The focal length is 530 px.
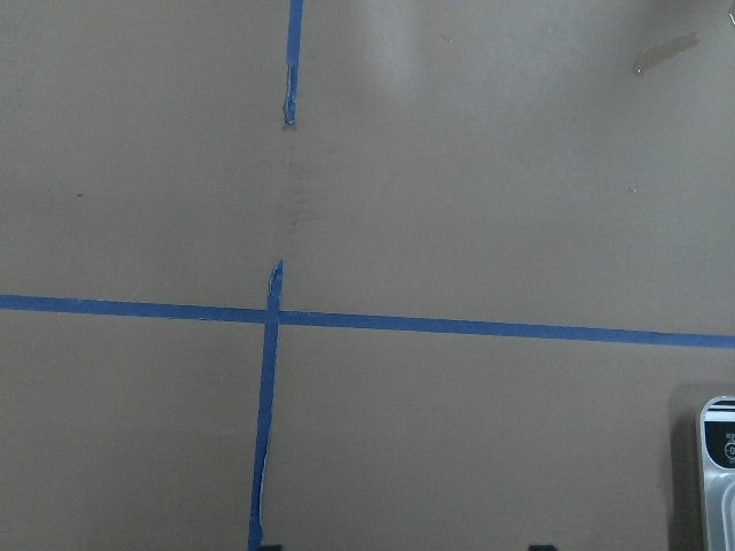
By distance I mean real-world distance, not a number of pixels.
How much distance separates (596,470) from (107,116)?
44.7 centimetres

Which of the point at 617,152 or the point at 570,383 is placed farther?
the point at 617,152

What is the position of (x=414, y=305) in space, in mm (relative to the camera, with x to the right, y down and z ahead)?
(34, 20, 399)

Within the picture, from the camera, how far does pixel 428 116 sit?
0.43 metres

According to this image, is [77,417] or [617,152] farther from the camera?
[617,152]

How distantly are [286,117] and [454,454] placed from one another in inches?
11.08

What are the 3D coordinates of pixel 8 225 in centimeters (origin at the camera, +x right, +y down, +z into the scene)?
(-25.3, -3.7, 37.5)

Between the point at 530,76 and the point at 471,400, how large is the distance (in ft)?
0.88

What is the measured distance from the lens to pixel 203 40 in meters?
0.42

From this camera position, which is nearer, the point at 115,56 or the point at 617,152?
the point at 115,56

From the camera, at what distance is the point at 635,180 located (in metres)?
0.44

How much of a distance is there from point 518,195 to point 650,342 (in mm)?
154

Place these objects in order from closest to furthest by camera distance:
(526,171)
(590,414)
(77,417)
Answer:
1. (77,417)
2. (590,414)
3. (526,171)

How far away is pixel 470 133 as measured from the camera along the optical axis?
42.9 cm

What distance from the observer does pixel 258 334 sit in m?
0.38

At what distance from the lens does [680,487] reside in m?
0.40

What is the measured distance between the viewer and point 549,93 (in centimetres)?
44.3

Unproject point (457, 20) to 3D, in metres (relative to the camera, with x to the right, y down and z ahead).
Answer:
(0.075, -0.216, 0.445)

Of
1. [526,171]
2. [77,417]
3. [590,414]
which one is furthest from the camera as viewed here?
[526,171]

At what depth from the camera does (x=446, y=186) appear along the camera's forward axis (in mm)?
419

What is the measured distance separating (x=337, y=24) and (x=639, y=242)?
30.0 cm

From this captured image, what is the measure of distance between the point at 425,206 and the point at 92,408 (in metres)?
0.28

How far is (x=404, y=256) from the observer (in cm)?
40.5
